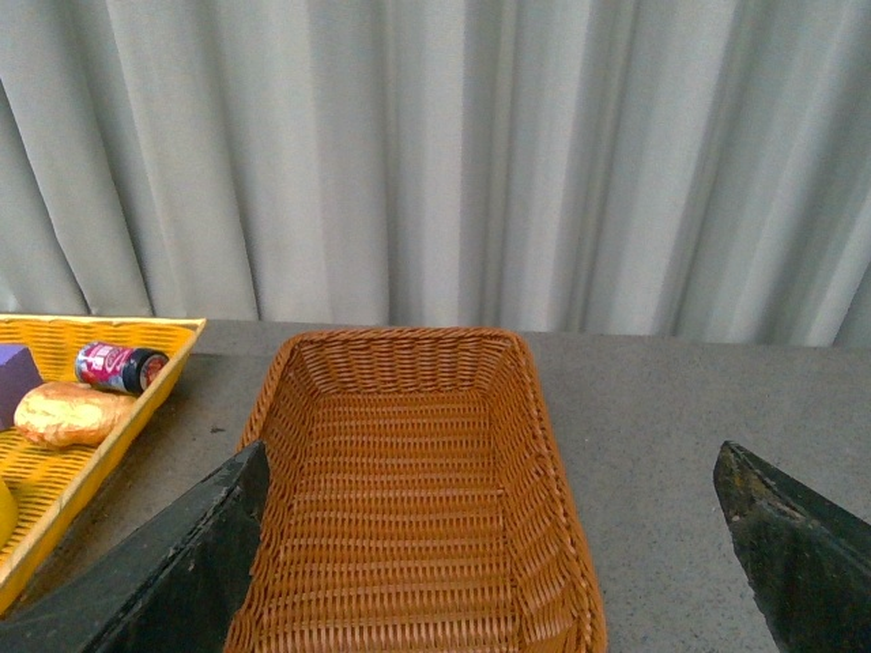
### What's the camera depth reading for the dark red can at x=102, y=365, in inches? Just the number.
20.7

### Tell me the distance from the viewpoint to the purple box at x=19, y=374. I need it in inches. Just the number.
19.9

